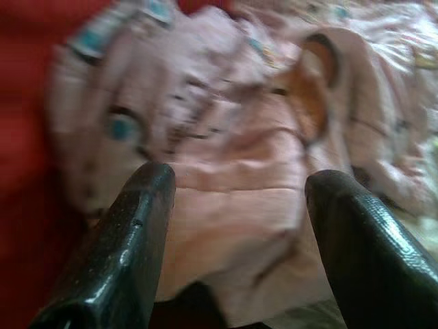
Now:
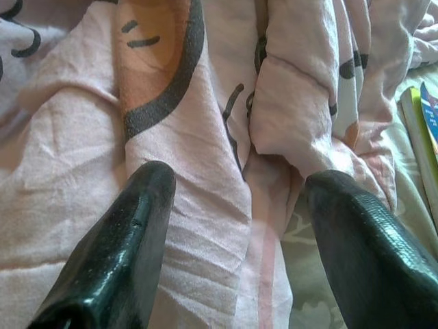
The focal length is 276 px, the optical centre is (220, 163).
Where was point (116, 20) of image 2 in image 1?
[293, 104]
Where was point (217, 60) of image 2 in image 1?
[336, 122]
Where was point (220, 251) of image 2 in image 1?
hidden
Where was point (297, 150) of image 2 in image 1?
[373, 165]
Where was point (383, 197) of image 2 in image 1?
[423, 200]
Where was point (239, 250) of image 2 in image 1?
hidden
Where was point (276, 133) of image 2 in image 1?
[363, 157]
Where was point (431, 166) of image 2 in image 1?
out of view
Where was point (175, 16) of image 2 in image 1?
[319, 103]
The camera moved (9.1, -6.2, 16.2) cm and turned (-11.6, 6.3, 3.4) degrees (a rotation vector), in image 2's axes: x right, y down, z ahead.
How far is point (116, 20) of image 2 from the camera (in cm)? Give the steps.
In image 1: (293, 104)
Lens distortion: small
Without the rotation = (293, 104) rotated by (11.6, -6.3, -3.4) degrees = (260, 41)
Disparity in x = 260 − 116 = 144 px
Pixels from centre = 260 − 220 = 40 px
Depth = (focal length × move right − pixels from centre × move ahead) ÷ disparity = (276 × 9.1 − 40 × 16.2) ÷ 144 = (2511.6 − 648) ÷ 144 = 1863.6 ÷ 144 = 12.9 cm
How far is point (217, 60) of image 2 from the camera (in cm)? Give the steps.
In image 1: (336, 122)
Lens distortion: small
Without the rotation = (336, 122) rotated by (11.6, -6.3, -3.4) degrees = (303, 59)
Disparity in x = 303 − 217 = 86 px
Pixels from centre = 303 − 220 = 83 px
Depth = (focal length × move right − pixels from centre × move ahead) ÷ disparity = (276 × 9.1 − 83 × 16.2) ÷ 86 = (2511.6 − 1344.6) ÷ 86 = 1167 ÷ 86 = 13.6 cm
